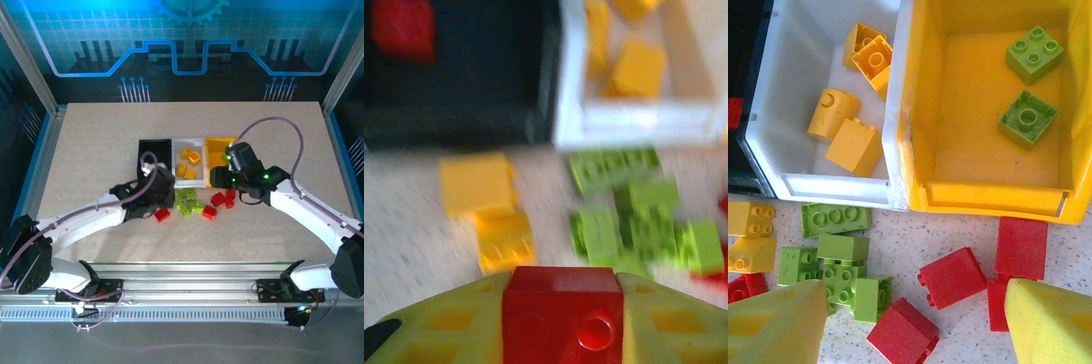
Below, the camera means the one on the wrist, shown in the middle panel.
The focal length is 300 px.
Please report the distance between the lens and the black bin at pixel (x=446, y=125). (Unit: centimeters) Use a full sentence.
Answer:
Relative to the camera, the black bin at pixel (x=446, y=125) sits at a depth of 16.4 centimeters.
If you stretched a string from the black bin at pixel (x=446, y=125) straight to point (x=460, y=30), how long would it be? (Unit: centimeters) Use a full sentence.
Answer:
From the black bin at pixel (x=446, y=125) to point (x=460, y=30) it is 9.0 centimeters.
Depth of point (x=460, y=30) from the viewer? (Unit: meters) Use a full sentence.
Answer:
In camera coordinates, point (x=460, y=30) has a depth of 0.211 meters.
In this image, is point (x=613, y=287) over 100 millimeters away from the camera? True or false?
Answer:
false
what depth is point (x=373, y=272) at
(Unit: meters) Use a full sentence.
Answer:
Point (x=373, y=272) has a depth from the camera of 0.182 meters.
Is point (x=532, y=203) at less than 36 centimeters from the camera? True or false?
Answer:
true
